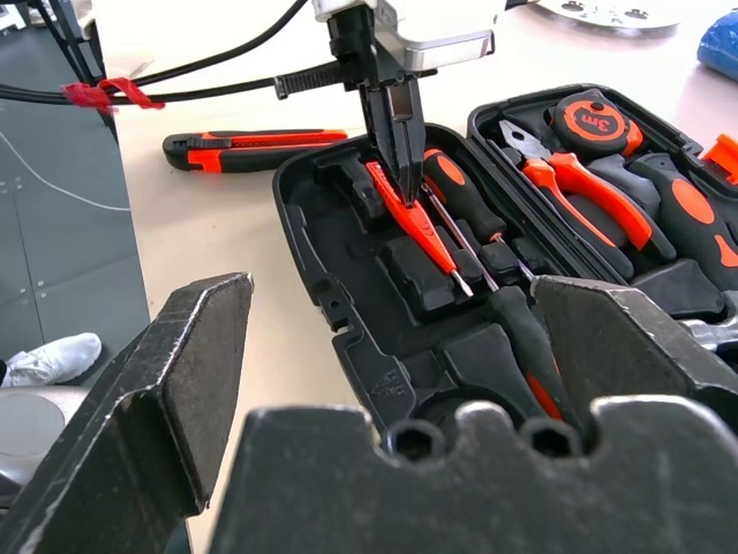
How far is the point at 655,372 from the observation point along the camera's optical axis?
64 mm

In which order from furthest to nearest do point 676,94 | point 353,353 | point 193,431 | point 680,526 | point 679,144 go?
point 676,94 > point 679,144 > point 353,353 > point 193,431 > point 680,526

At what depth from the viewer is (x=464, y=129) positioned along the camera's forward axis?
380 mm

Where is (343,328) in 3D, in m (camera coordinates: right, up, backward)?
(-0.011, -0.027, -0.232)

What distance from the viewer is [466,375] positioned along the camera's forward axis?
0.712 feet

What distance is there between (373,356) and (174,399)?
164 mm

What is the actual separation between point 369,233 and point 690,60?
40.4 cm

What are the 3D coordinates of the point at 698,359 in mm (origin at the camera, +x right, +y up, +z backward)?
(45, -11, -62)

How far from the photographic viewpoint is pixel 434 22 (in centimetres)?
18.5

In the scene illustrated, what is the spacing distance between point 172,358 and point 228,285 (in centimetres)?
2.7

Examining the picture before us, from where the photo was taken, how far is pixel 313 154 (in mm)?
303

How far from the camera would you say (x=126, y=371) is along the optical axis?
6.2 centimetres

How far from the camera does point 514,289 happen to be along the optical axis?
0.800 ft

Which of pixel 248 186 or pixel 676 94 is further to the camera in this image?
pixel 676 94

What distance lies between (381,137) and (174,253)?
0.16 m

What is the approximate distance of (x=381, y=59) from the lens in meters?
0.23

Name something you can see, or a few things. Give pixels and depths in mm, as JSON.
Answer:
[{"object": "tape measure", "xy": [592, 119], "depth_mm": 333}, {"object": "pliers", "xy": [582, 192], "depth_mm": 297}]

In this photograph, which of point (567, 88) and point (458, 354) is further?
point (567, 88)
